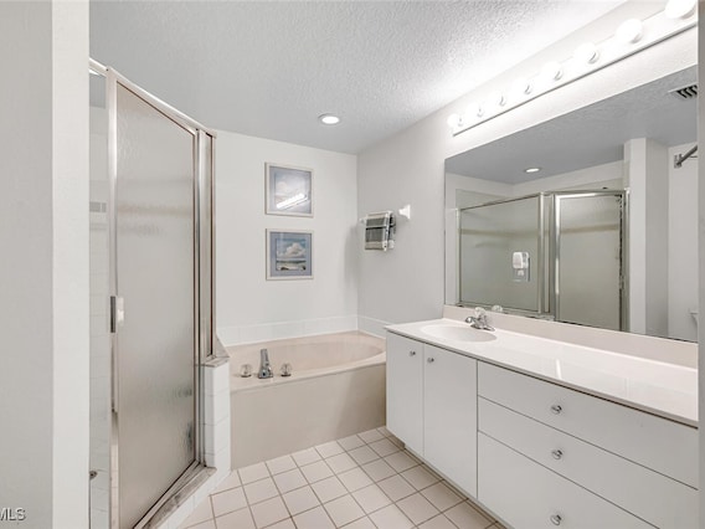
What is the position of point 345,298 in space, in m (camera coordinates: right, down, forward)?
(-0.08, 0.35, 3.05)

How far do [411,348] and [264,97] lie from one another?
1.83 meters

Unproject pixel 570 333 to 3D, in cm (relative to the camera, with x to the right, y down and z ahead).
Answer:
(107, 34, 153)

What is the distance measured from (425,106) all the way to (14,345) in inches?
91.9

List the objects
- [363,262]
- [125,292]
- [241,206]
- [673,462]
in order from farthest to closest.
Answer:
[363,262], [241,206], [125,292], [673,462]

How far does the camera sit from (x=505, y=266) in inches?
72.1

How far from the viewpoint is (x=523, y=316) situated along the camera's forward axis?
1736 millimetres

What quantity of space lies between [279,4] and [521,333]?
2008 millimetres

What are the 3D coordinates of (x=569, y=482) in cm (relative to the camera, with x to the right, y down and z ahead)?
(74, 75, 106)

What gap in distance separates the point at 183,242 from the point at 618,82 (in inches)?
83.8

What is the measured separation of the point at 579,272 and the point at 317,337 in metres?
2.06

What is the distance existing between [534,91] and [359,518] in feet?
7.58

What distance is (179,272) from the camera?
1430 millimetres

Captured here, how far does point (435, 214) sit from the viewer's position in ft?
7.34

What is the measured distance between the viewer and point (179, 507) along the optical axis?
1298mm

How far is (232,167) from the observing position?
96.5 inches

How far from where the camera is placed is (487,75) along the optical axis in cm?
179

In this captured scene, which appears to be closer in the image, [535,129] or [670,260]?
[670,260]

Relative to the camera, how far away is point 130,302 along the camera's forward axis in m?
1.11

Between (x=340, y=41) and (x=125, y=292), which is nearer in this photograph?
(x=125, y=292)

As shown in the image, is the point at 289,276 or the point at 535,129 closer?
the point at 535,129

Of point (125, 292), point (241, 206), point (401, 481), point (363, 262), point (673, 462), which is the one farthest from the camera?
point (363, 262)

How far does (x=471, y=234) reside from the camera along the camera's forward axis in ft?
6.65
